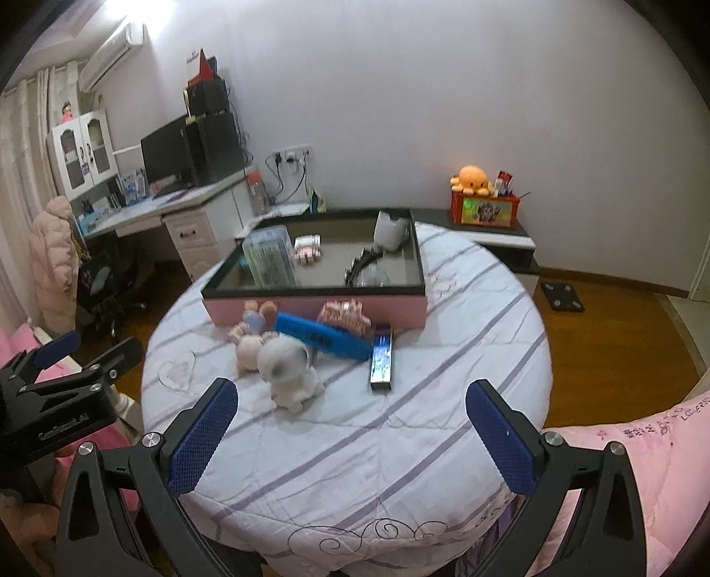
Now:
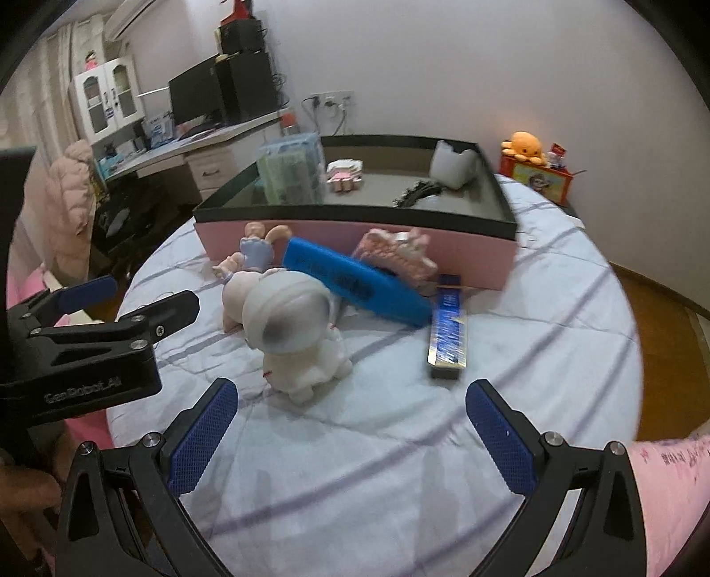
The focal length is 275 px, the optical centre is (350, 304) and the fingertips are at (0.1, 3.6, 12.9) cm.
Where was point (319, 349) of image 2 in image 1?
[302, 378]
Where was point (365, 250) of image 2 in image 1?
[324, 317]
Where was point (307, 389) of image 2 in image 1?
[298, 403]
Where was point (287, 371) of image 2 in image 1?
[285, 393]
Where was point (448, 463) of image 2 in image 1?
[387, 436]
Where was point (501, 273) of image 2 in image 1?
[420, 317]
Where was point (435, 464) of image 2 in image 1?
[379, 438]
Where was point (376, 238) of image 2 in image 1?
[330, 309]
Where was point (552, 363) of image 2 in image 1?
[458, 372]
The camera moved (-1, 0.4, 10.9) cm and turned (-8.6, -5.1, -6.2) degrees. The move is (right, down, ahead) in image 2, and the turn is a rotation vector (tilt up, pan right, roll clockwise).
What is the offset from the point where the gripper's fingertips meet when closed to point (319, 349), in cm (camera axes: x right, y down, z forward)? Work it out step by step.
Match in image 1: (302, 378)
Lens distortion: too large to triangulate
Depth ~ 14.3 cm
Right of the camera = (x - centre x) * depth / focal length = (319 - 350) * 14.3 / 275 = -1.6 cm
Down from the camera = (y - centre y) * depth / focal length = (349 - 304) * 14.3 / 275 = 2.3 cm
From the fingertips = (right, down, depth) - fingertips = (-1.6, 2.3, 14.3) - (0.1, 3.6, 12.9) = (-1.7, -1.3, 1.4) cm
Between the fingers? no
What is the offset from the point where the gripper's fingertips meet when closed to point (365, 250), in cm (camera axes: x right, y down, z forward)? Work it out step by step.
Match in image 1: (324, 317)
Lens distortion: small
Without the rotation = (324, 317) rotated by (8.6, 5.1, 6.2) degrees = (349, 274)
Shift in y = 274 - 250 = 24 px
Pixels from centre = 274 - 304 = -30 px
Depth = (focal length * move down - pixels from centre * move ahead) / shift = (275 * 0.4 - (-30) * 10.9) / 24 = (110 - (-327)) / 24 = 437 / 24 = 18.2 cm
Right of the camera = (x - centre x) * depth / focal length = (365 - 350) * 18.2 / 275 = 1.0 cm
Down from the camera = (y - centre y) * depth / focal length = (250 - 304) * 18.2 / 275 = -3.6 cm
From the fingertips = (right, down, depth) - fingertips = (1.0, -3.6, 18.2) - (0.1, 3.6, 12.9) = (0.9, -7.2, 5.3) cm
Between the fingers? no
